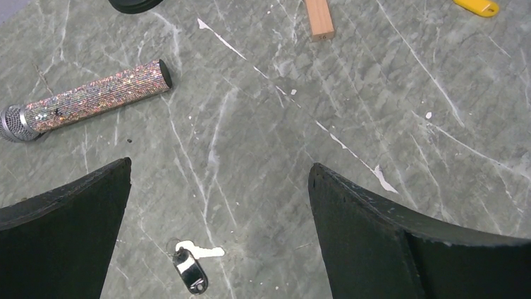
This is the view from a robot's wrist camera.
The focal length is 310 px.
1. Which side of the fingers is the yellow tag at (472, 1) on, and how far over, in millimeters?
About 277 millimeters right, I think.
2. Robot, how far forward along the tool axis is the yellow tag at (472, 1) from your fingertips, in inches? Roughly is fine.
10 inches more.
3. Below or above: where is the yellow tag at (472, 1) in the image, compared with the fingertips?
The yellow tag at (472, 1) appears above the fingertips in the image.
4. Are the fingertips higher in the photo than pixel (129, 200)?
Yes.
